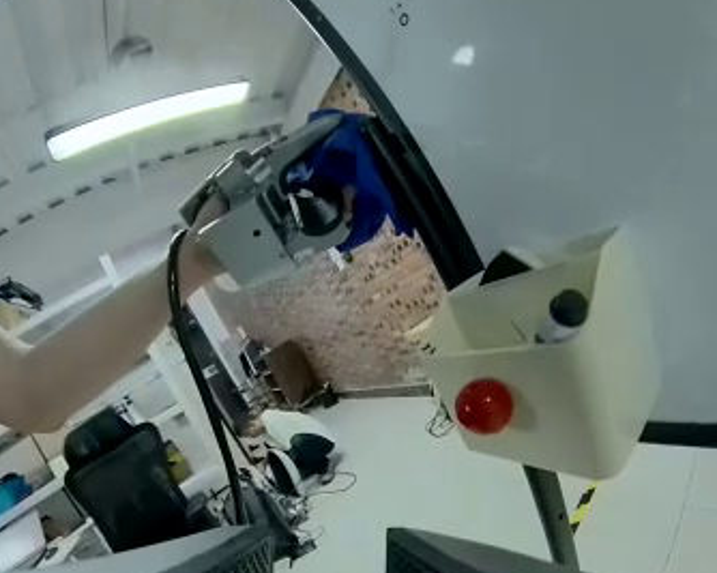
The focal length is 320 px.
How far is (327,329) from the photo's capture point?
3544 millimetres

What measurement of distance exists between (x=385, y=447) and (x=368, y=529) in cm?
80.3

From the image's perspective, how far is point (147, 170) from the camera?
91.80 inches

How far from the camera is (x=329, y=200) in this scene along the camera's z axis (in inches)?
12.25

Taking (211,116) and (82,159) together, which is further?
(211,116)

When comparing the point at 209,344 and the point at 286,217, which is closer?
the point at 286,217

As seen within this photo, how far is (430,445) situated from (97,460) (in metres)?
1.737

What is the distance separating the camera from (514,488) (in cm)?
105.6

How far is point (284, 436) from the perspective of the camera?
84.89 inches

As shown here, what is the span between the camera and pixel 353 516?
1.377 metres

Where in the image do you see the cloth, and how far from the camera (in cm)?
[350,187], 31.4 cm

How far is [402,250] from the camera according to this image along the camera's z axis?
2.284 m

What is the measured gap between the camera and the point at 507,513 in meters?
0.940

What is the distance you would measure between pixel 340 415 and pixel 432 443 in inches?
68.48

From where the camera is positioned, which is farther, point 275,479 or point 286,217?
point 275,479

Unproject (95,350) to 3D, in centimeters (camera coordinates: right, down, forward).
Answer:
(-25.6, 5.0, 25.7)

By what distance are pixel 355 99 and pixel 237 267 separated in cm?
214.1

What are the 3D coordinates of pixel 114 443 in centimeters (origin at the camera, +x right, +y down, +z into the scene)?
(-104.5, 61.6, 105.5)
